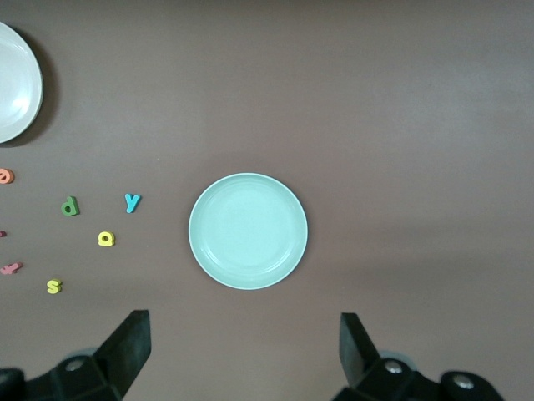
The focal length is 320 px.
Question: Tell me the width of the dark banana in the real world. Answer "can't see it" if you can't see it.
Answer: can't see it

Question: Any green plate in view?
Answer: yes

